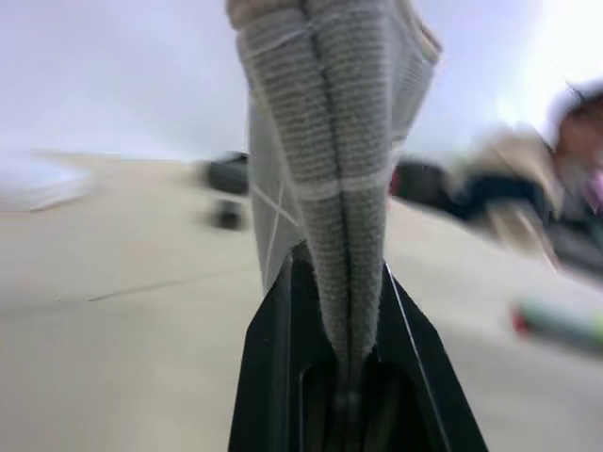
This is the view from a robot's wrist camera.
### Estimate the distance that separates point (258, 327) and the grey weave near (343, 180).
2.9 centimeters

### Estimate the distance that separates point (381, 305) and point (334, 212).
2.0 centimeters

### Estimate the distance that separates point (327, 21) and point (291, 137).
1.7 centimeters

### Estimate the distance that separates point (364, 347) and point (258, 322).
1.8 centimeters

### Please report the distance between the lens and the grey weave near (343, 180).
5.7 centimeters

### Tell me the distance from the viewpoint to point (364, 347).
6.0 centimeters

